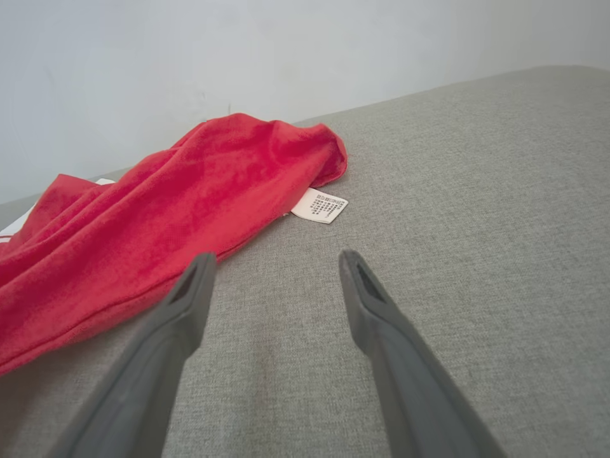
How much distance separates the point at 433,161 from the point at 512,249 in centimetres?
9.6

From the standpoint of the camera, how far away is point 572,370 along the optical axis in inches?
4.51

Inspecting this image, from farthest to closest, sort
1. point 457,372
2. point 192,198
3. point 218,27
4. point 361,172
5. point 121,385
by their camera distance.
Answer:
point 218,27
point 361,172
point 192,198
point 457,372
point 121,385

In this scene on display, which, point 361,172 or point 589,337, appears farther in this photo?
point 361,172

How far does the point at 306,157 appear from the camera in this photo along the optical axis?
0.781ft

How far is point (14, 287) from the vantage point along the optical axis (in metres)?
0.153

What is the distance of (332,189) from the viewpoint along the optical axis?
9.11 inches

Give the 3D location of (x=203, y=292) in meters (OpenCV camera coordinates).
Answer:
(-0.029, 0.019, 0.089)

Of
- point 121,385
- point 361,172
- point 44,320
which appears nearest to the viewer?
point 121,385

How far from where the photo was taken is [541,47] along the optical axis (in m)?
0.491

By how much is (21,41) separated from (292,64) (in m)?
0.428

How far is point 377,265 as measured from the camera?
16.8cm

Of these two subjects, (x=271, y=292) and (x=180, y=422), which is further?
(x=271, y=292)

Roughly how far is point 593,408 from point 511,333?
0.036 m

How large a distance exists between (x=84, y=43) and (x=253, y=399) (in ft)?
1.944

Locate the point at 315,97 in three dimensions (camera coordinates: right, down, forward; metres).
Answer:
(0.019, -0.216, 0.530)

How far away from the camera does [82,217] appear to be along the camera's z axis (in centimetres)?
18.5

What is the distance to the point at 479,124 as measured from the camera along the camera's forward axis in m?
0.268

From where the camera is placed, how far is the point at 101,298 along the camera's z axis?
6.53 inches

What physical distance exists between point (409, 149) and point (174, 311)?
22.9 centimetres

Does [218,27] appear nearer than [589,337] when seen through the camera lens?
No

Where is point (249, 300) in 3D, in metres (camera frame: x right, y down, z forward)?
(-0.030, 0.040, 0.168)

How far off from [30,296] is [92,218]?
0.185 ft
